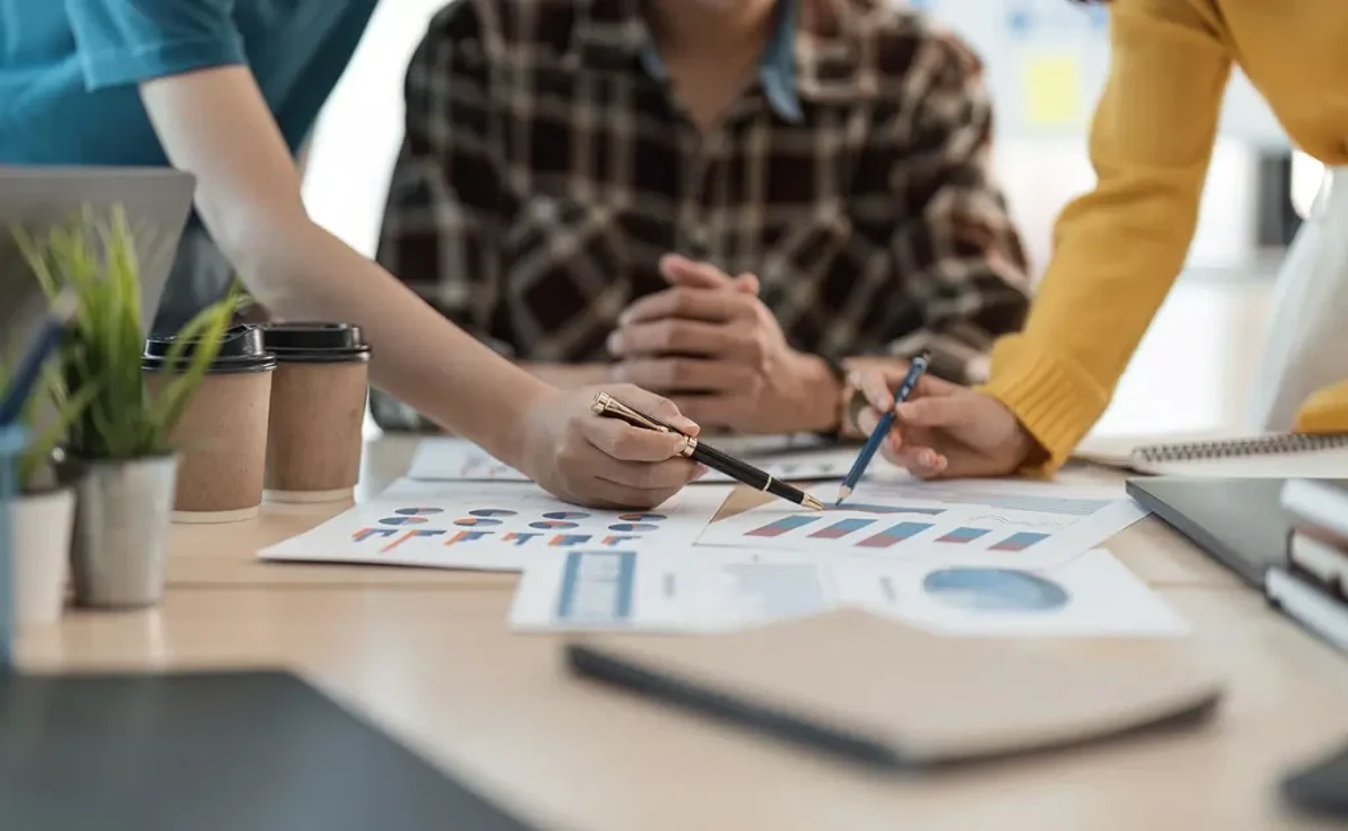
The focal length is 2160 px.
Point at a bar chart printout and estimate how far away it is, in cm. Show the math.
Location: (941, 522)
Opposite edges: (698, 539), (1143, 514)
Apparent size = sqrt((1143 - 698)^2 + (539 - 514)^2) = 446 px
True size ≈ 22.1 cm
Depth = focal length * true size / apparent size = 2160 * 22.1 / 446 = 107.0 cm
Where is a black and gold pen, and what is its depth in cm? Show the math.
Location: (707, 455)
Opposite edges: (594, 401), (823, 509)
Apparent size = sqrt((823 - 594)^2 + (509 - 401)^2) = 253 px
True size ≈ 13.0 cm
Depth = focal length * true size / apparent size = 2160 * 13.0 / 253 = 111.0 cm
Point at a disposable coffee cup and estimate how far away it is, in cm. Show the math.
Location: (220, 427)
Opposite edges: (217, 520), (228, 329)
Apparent size = sqrt((228 - 217)^2 + (520 - 329)^2) = 191 px
True size ≈ 9.5 cm
Depth = focal length * true size / apparent size = 2160 * 9.5 / 191 = 107.4 cm
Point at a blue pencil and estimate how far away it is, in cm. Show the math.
Location: (882, 427)
Opposite edges: (836, 505), (927, 353)
Apparent size = sqrt((927 - 836)^2 + (505 - 353)^2) = 177 px
True size ≈ 9.7 cm
Depth = focal length * true size / apparent size = 2160 * 9.7 / 177 = 118.4 cm
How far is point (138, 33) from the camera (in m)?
1.179
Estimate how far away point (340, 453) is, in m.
1.148
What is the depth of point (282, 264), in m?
1.168
